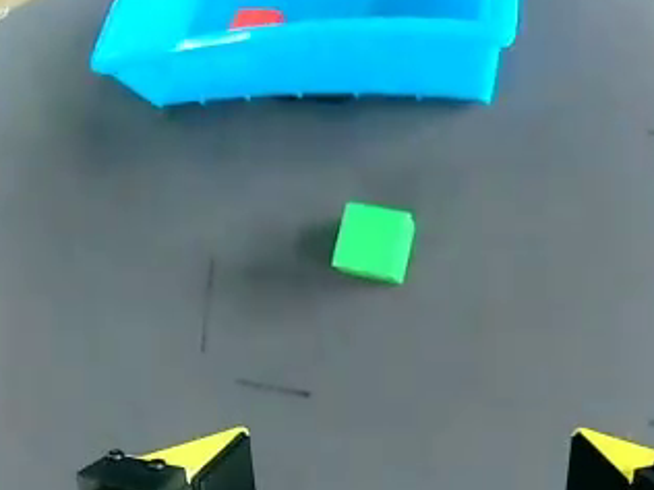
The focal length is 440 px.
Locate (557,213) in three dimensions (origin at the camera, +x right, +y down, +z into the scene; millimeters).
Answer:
(115, -18, 199)

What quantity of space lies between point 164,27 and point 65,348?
23.1cm

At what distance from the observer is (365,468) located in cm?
20.5

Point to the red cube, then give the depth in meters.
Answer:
(257, 17), 0.233 meters

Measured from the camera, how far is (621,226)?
188 mm

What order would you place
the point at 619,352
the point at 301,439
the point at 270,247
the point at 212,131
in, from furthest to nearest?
the point at 212,131, the point at 270,247, the point at 301,439, the point at 619,352

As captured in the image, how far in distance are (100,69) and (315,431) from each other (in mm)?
235

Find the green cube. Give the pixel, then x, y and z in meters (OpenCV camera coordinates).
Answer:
[371,242], at (0.020, -0.001, 0.195)

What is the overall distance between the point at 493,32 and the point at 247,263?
0.557ft

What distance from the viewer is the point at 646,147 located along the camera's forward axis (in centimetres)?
18.9

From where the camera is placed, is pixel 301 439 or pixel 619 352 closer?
pixel 619 352

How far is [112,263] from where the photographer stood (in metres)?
0.272

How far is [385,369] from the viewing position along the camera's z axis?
0.691 ft

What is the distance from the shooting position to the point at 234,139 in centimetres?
25.9

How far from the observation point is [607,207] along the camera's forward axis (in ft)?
0.628

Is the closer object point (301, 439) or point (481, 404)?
point (481, 404)

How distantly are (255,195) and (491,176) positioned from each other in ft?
0.424

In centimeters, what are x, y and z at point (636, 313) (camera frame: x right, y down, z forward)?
(15.3, 3.2, 17.8)

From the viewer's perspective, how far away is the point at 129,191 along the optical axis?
0.278 metres
